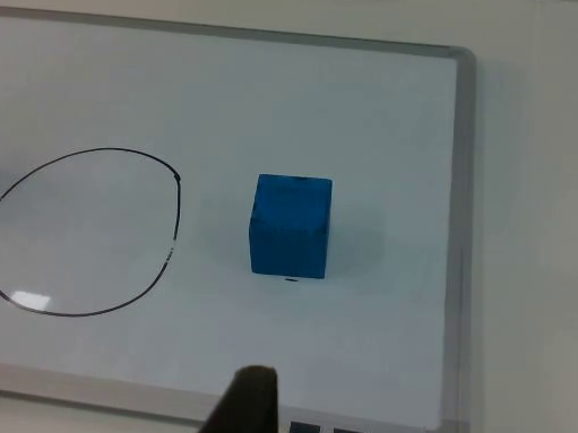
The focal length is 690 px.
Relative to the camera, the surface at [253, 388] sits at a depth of 4in.
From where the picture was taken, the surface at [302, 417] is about 16in away.
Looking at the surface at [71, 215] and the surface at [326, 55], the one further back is the surface at [326, 55].
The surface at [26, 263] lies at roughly 19in from the camera.
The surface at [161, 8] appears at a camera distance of 28in.
